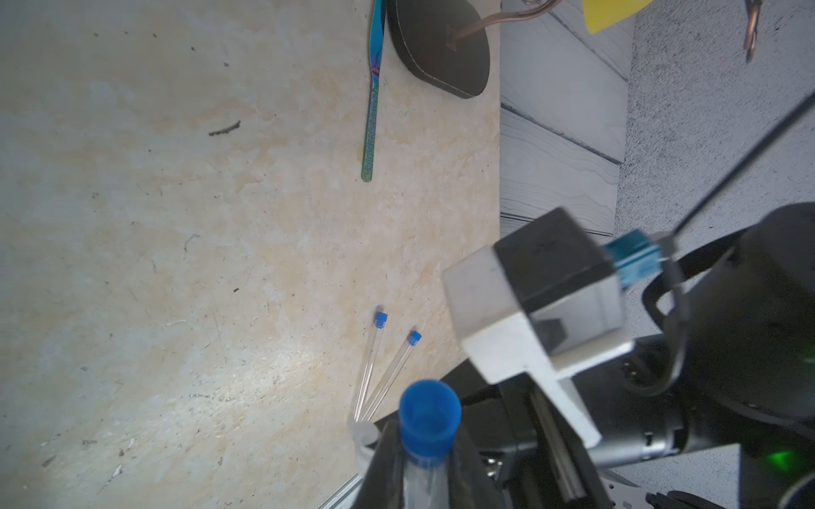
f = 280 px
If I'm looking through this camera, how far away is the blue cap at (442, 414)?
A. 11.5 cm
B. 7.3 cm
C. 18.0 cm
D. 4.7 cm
B. 7.3 cm
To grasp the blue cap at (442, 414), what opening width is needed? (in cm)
1.5 cm
